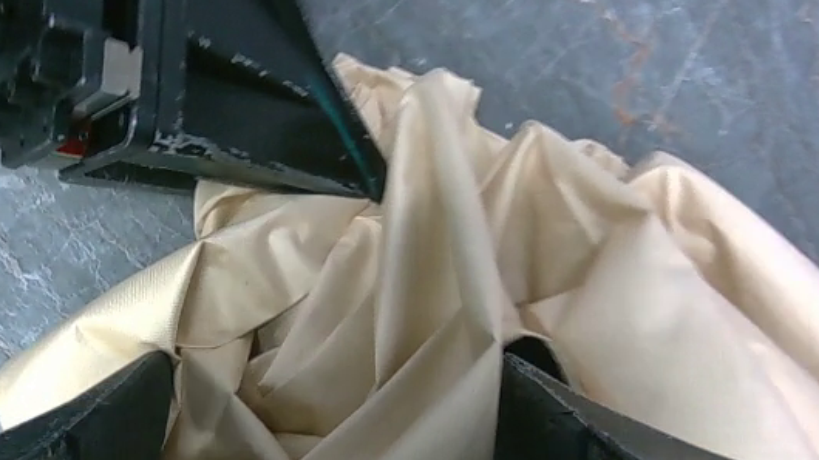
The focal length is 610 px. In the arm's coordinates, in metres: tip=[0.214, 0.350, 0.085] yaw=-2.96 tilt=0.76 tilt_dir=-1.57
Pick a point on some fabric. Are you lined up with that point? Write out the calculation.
Fabric: pixel (336, 328)
Going straight down, the gripper lands at: (314, 346)
Error right in the image ≈ 0.006 m
Error up in the image ≈ 0.005 m
Image right, in the arm's axes = (cos(yaw), sin(yaw)) = (cos(-2.96), sin(-2.96)) = (-0.984, -0.181)
Image up, in the arm's axes = (-sin(yaw), cos(yaw)) = (0.181, -0.984)
Move = error right × image right + error up × image up = 0.006 × (-0.984, -0.181) + 0.005 × (0.181, -0.984) = (-0.005, -0.006) m
New position = tip + move = (0.214, 0.350) + (-0.005, -0.006) = (0.209, 0.344) m
Distance to move = √((-0.005)² + (-0.006)²) = 0.008 m
Lined up (within 0.02 m)? 0.008 < 0.02, so yes
